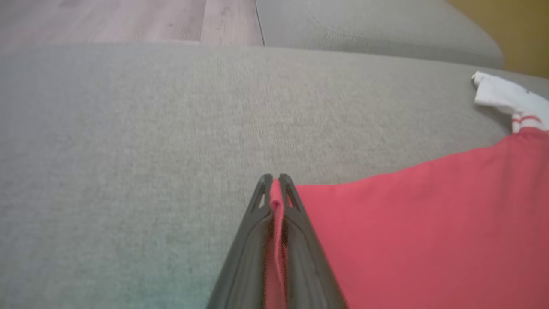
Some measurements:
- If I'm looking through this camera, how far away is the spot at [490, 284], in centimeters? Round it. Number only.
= 11
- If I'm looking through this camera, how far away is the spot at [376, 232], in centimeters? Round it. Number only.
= 12
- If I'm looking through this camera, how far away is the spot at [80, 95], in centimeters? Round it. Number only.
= 16
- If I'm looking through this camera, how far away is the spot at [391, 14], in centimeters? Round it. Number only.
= 44
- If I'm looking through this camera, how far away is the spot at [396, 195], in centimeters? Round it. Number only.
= 13
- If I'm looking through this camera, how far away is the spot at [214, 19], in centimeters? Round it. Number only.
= 107
